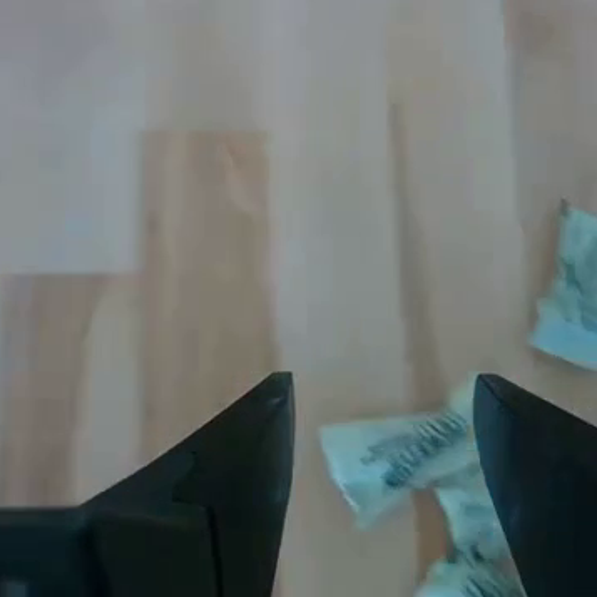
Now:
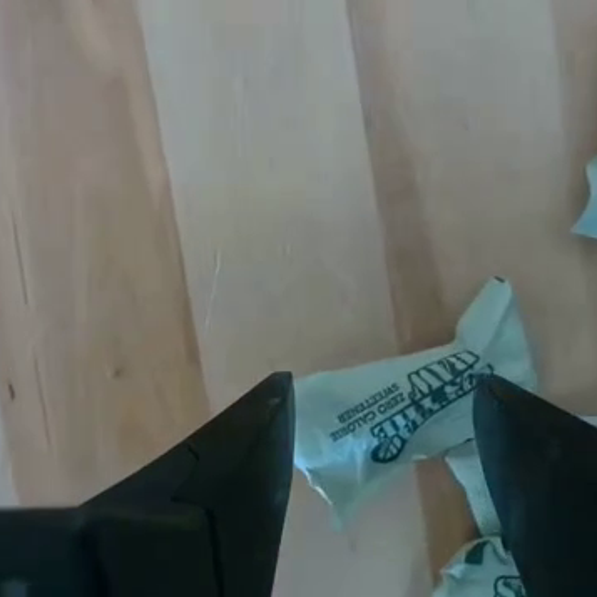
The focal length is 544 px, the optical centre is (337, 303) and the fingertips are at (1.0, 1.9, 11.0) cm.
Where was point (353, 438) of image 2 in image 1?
[376, 465]
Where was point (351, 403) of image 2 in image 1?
[377, 440]
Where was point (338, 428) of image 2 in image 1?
[366, 456]
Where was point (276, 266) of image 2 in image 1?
[335, 349]
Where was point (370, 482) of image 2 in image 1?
[385, 498]
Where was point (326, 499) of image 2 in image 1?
[355, 508]
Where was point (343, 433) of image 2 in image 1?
[369, 460]
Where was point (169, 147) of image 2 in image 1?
[277, 268]
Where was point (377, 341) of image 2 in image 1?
[395, 404]
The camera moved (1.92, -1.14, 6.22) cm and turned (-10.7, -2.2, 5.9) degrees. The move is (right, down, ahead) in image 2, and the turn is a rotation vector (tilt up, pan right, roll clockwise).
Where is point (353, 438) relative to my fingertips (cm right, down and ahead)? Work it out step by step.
Same point in image 1: (376, 465)
Lens distortion: small
With the camera's turn undone = (376, 465) rotated by (10.7, 2.2, -5.9) degrees = (406, 354)
Disparity in y = 354 - 438 = -84 px
Pixels from centre = 354 - 303 = 51 px
Depth = (focal length × move down - pixels from centre × move ahead) / disparity = (544 × (-1.14) - 51 × 6.22) / (-84) = (-620.16 - 317.22) / (-84) = -937.38 / (-84) = 11.2 cm
Right of the camera = (x - centre x) × depth / focal length = (353 - 337) × 11.2 / 544 = 0.3 cm
Down from the camera = (y - centre y) × depth / focal length = (438 - 303) × 11.2 / 544 = 2.8 cm
From the fingertips = (right, down, depth) - fingertips = (0.3, 2.8, 11.2) - (1.0, 1.9, 11.0) = (-0.7, 0.9, 0.2) cm
Would the fingertips close on that exact spot? yes
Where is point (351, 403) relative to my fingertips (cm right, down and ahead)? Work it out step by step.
Same point in image 1: (377, 440)
Lens distortion: small
With the camera's turn undone = (377, 440) rotated by (10.7, 2.2, -5.9) degrees = (405, 330)
Disparity in y = 330 - 403 = -73 px
Pixels from centre = 330 - 303 = 27 px
Depth = (focal length × move down - pixels from centre × move ahead) / disparity = (544 × (-1.14) - 27 × 6.22) / (-73) = (-620.16 - 167.94) / (-73) = -788.1 / (-73) = 10.8 cm
Right of the camera = (x - centre x) × depth / focal length = (351 - 337) × 10.8 / 544 = 0.3 cm
Down from the camera = (y - centre y) × depth / focal length = (403 - 303) × 10.8 / 544 = 2.0 cm
From the fingertips = (right, down, depth) - fingertips = (0.3, 2.0, 10.8) - (1.0, 1.9, 11.0) = (-0.7, 0.1, -0.2) cm
Would the fingertips close on that exact spot? yes
